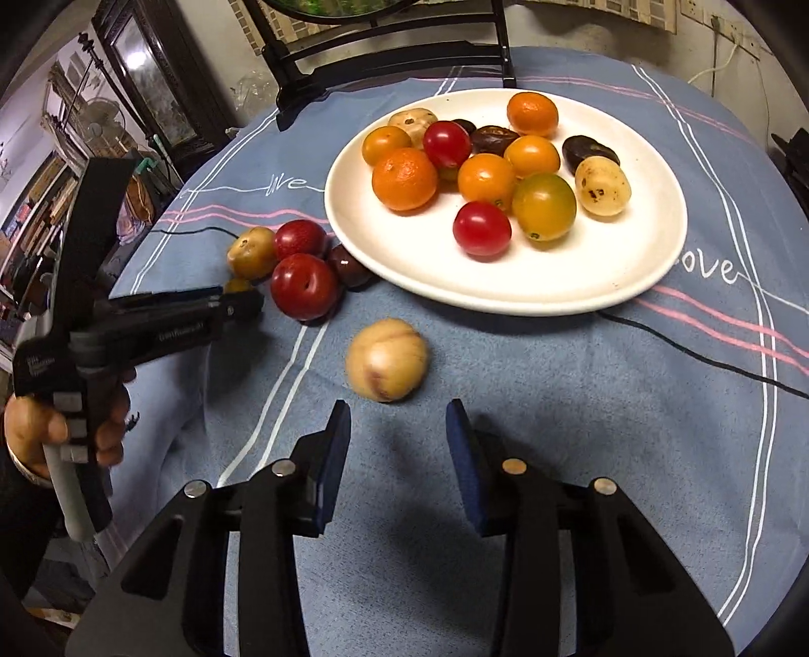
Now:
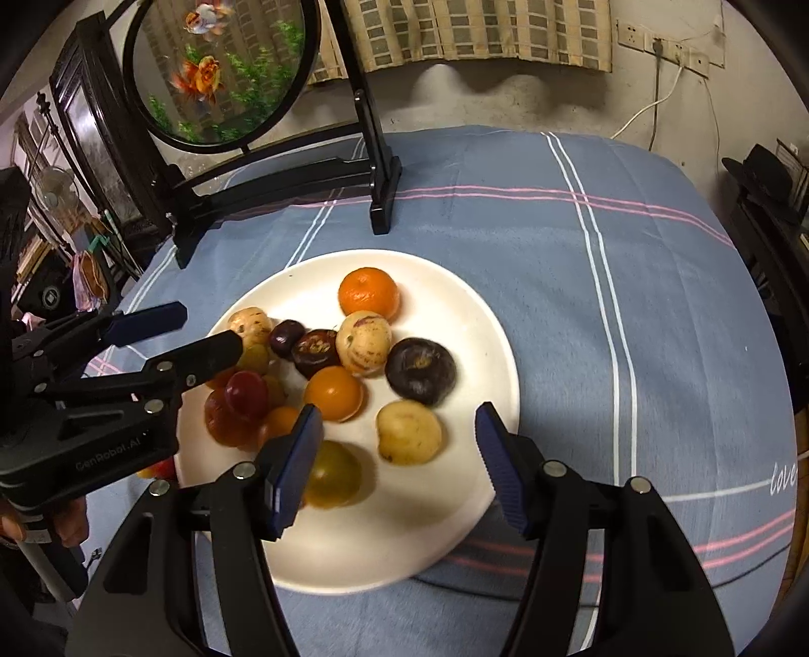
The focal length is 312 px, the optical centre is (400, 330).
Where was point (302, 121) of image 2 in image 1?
[378, 44]
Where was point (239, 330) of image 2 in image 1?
[405, 123]
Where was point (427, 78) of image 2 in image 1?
[505, 15]
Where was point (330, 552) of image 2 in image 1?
[547, 295]
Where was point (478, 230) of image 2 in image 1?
[597, 103]
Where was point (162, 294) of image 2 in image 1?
[261, 148]
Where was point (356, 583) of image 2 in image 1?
[606, 296]
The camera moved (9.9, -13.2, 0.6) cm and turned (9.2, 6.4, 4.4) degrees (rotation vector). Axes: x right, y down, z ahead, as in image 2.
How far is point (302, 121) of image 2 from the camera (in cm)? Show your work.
Match in image 1: (378, 44)
Lens distortion: too large to triangulate
Depth by eye: about 86.4 cm
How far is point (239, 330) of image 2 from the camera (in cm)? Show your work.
Match in image 1: (405, 123)
Lens distortion: too large to triangulate
Depth by eye: about 23.3 cm
